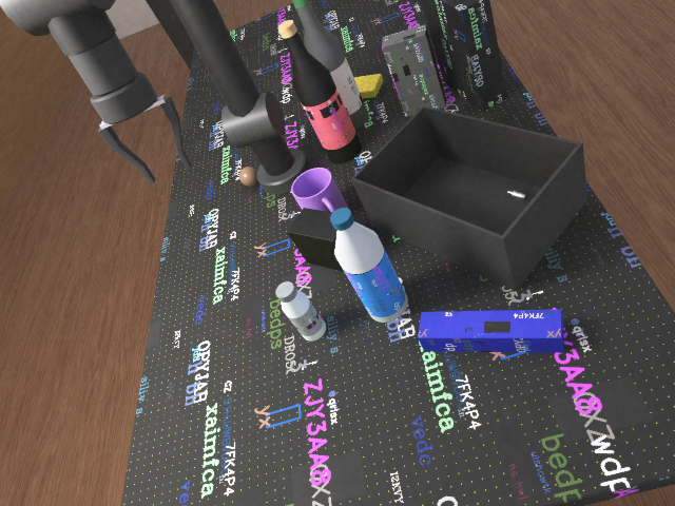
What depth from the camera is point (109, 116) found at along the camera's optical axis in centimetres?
70.5

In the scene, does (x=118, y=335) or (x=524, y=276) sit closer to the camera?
(x=524, y=276)

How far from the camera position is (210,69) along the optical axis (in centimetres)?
102.1

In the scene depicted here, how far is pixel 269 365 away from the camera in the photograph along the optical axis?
91.2 centimetres

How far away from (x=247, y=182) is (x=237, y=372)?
0.464 metres

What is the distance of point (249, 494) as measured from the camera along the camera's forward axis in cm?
78.0

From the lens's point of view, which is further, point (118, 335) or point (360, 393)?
point (118, 335)

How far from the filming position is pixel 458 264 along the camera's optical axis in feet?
2.945

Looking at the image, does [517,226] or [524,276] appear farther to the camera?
[524,276]

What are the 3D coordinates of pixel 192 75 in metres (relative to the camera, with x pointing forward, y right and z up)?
(1.751, -0.452, 0.554)

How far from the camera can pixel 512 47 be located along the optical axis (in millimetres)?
2492

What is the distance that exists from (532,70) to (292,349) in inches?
75.32

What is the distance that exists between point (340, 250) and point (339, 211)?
0.056 m

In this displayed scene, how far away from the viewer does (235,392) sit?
0.902 metres

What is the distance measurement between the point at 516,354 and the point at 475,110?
22.19 inches

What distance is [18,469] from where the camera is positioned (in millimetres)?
1977

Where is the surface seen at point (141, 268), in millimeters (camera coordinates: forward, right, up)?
(2464, -859, -67)
